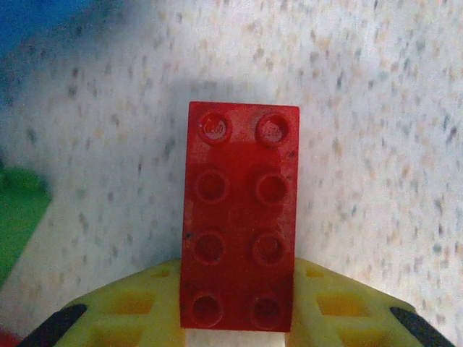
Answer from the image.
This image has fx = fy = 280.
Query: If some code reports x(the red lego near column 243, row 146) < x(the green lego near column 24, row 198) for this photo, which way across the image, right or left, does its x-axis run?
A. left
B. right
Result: A. left
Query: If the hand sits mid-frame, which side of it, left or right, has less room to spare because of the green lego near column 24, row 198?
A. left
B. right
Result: A. left
